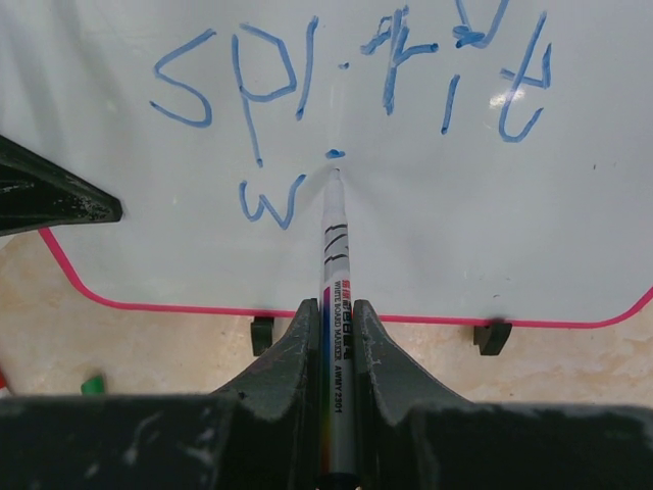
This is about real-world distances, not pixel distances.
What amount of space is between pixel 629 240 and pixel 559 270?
0.037m

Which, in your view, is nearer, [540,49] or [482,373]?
[540,49]

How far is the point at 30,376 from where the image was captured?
29.9 cm

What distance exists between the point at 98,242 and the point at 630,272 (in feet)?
0.957

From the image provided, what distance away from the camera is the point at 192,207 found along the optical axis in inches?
8.59

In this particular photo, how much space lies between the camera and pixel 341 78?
0.164 metres

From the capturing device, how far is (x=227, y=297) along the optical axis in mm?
271

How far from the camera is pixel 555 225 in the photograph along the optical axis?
21.4 centimetres

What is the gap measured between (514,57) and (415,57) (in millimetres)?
36

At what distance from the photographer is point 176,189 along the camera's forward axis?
0.210 meters

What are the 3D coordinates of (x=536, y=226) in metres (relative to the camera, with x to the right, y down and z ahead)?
(0.105, -0.009, 0.214)

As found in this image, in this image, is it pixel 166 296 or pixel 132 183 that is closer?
pixel 132 183

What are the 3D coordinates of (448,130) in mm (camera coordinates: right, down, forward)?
(50, -47, 178)

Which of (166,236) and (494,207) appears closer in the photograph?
(494,207)

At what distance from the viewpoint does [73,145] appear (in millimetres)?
194

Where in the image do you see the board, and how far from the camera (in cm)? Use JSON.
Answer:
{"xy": [533, 225], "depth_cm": 21.4}

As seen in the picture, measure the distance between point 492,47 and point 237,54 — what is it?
0.091 metres

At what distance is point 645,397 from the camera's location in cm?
31.6

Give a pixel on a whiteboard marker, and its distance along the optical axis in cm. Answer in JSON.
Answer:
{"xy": [336, 306], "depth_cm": 12.9}
